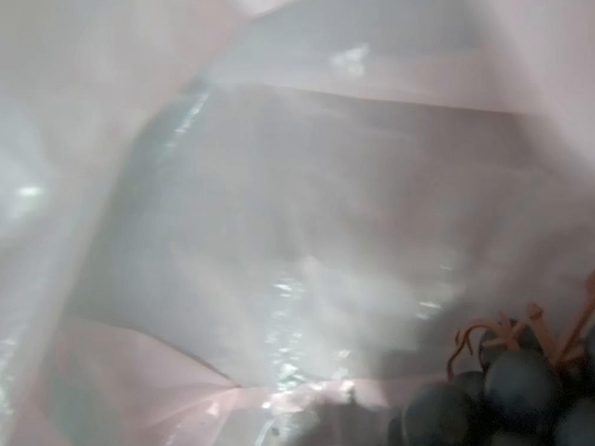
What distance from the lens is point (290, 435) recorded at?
6.73 inches

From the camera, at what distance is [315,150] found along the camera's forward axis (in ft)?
0.473

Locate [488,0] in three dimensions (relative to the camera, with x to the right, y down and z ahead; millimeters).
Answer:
(51, -57, 102)

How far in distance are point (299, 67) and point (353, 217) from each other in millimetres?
50

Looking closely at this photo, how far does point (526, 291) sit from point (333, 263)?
68mm

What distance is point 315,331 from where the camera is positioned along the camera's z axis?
0.155 metres

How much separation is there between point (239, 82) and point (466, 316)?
0.111 metres

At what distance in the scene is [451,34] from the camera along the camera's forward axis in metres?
0.109

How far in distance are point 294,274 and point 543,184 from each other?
95mm

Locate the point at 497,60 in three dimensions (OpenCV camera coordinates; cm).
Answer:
(5.4, -4.2, 10.2)

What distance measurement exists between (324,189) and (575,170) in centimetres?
8.1

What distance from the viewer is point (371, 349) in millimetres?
141

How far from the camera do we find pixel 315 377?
0.158 metres

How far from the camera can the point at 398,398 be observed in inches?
5.35

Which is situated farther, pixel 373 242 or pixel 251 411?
pixel 251 411

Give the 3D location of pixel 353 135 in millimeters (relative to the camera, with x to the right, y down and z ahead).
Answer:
(19, -27, 134)

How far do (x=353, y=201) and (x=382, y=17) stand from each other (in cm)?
5.3

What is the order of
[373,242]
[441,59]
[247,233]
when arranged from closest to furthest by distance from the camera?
[441,59]
[373,242]
[247,233]

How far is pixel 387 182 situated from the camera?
128 millimetres

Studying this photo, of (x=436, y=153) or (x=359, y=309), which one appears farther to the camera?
(x=359, y=309)

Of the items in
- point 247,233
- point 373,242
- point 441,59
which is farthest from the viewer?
point 247,233

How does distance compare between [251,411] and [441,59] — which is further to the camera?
[251,411]

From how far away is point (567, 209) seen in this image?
0.094m
